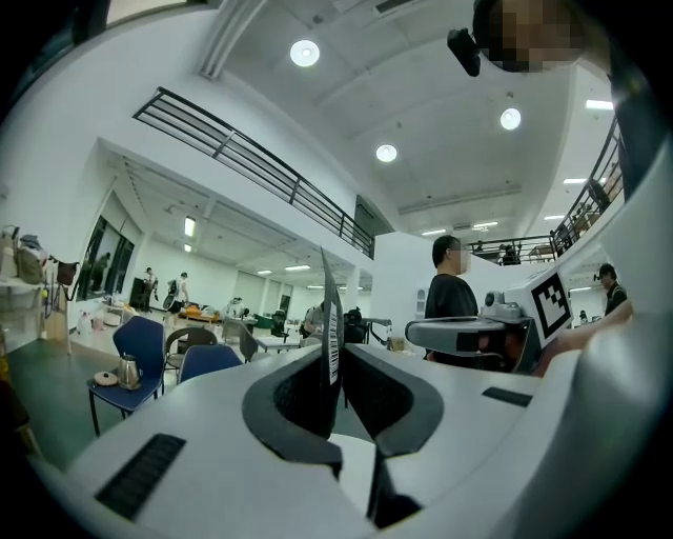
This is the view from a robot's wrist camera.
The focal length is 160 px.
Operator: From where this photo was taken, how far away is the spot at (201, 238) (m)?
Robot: 4.198
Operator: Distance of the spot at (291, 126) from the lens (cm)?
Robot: 323.1
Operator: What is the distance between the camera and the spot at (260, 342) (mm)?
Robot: 2481
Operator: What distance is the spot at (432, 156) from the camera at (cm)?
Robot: 452.5
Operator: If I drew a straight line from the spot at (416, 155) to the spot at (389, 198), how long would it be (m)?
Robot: 2.554
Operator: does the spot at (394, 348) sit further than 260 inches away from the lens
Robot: no
